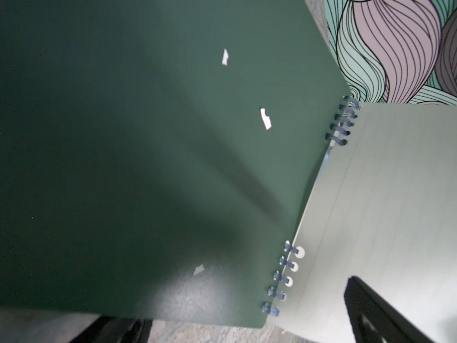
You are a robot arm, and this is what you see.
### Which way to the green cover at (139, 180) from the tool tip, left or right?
In this image, the green cover at (139, 180) sits on the gripper's left.

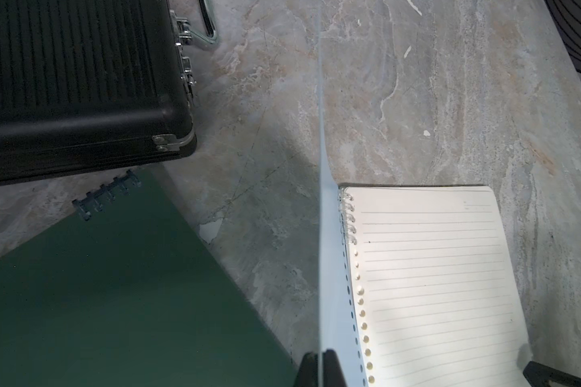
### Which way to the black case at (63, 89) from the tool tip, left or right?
In this image, the black case at (63, 89) sits on the gripper's left.

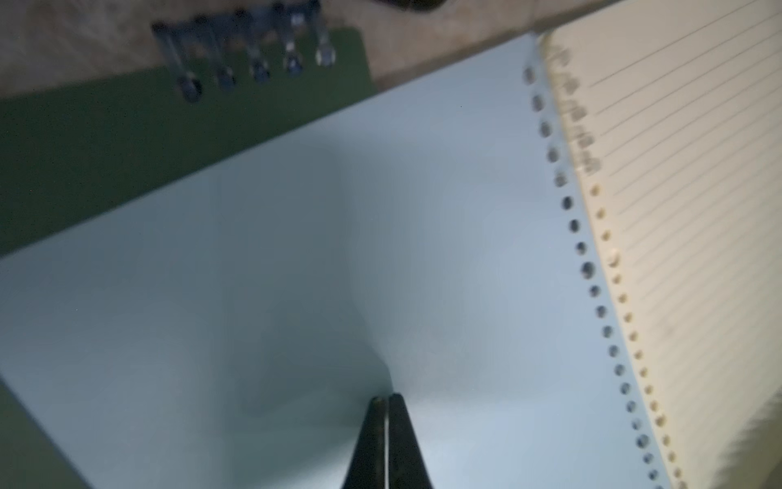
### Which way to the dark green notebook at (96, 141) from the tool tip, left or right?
In this image, the dark green notebook at (96, 141) sits on the gripper's left.

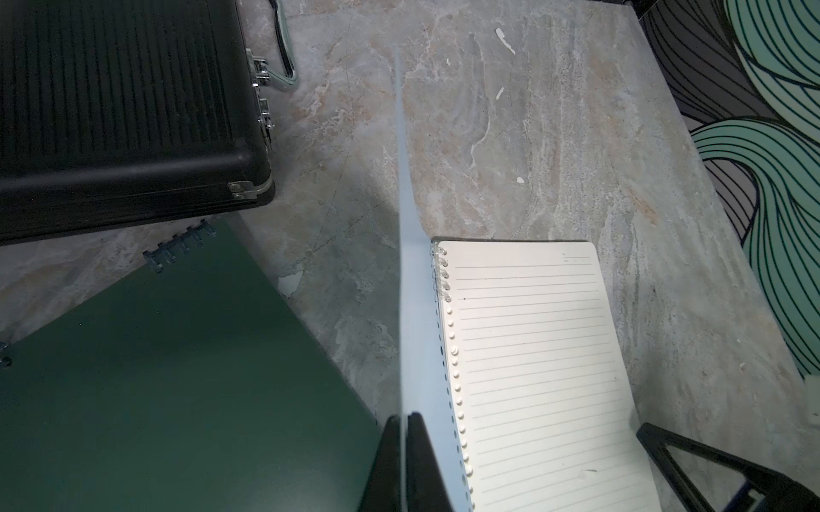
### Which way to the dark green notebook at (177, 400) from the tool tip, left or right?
In this image, the dark green notebook at (177, 400) sits on the gripper's left.

